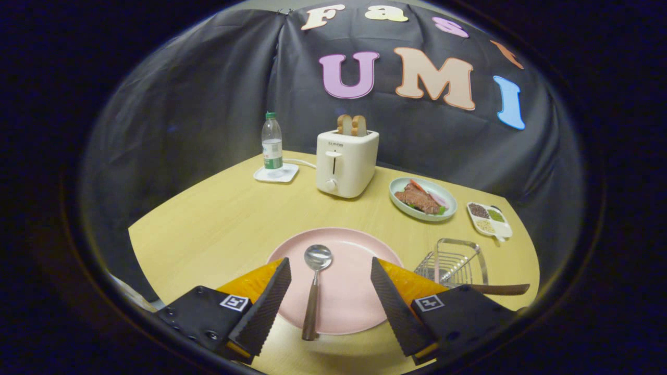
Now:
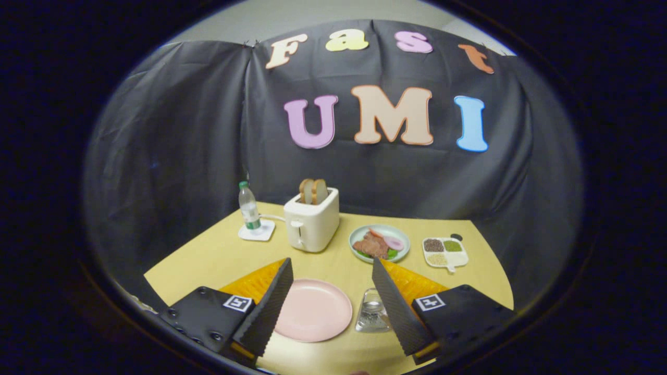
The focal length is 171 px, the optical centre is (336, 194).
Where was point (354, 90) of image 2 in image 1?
[397, 50]
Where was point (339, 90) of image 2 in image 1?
[380, 49]
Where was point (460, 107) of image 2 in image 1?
[499, 85]
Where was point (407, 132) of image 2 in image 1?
[450, 95]
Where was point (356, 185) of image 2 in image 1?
[392, 139]
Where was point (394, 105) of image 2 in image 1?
[437, 68]
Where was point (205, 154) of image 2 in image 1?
[228, 101]
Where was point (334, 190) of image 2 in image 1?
[374, 132]
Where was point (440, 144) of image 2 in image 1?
[481, 113]
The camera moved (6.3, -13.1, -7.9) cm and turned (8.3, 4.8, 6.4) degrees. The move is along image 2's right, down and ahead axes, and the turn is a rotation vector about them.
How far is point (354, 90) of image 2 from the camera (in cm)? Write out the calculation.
Same point in image 1: (397, 50)
Lens distortion: too large to triangulate
Depth by eye ~ 58.4 cm
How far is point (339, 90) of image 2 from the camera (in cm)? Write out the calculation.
Same point in image 1: (380, 49)
Lens distortion: too large to triangulate
Depth by eye ~ 60.1 cm
